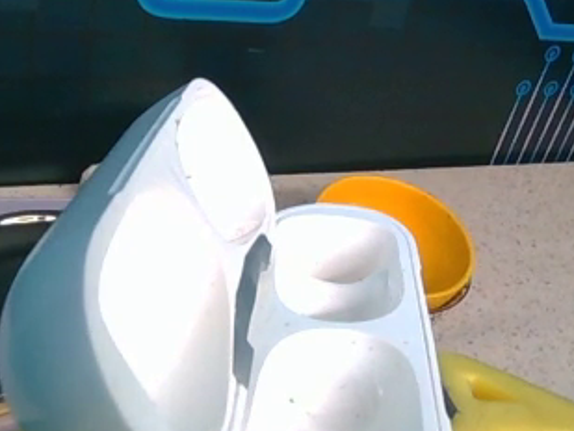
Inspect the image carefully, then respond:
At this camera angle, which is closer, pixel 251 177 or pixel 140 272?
pixel 140 272

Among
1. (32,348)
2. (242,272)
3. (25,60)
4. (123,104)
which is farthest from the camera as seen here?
(123,104)

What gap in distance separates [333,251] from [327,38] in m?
0.50

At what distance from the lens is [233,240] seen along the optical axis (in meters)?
0.08

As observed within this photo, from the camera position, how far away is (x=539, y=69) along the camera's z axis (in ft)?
2.25

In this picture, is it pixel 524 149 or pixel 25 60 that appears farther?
pixel 524 149

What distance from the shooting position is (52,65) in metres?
0.50

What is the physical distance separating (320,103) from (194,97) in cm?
53.6

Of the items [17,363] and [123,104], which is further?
[123,104]

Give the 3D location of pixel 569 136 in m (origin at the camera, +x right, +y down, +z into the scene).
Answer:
(0.307, -0.086, 0.768)

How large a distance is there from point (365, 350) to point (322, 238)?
25 millimetres

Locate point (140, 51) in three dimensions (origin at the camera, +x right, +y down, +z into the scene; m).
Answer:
(-0.107, -0.120, 0.521)

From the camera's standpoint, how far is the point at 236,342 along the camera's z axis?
7.2cm

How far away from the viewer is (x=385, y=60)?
609 millimetres

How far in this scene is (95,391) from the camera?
0.05 metres

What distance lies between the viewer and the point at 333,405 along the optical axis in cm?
7.3

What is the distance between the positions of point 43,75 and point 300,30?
19.4 cm

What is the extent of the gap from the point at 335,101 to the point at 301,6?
101 mm

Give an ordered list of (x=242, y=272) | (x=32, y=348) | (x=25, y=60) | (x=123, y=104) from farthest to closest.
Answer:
(x=123, y=104) > (x=25, y=60) > (x=242, y=272) > (x=32, y=348)

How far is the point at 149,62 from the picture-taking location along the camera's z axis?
0.53 meters

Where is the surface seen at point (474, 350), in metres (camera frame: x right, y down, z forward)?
(0.134, 0.095, 0.524)

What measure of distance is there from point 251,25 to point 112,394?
513 mm

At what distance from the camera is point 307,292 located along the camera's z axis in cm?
8.9
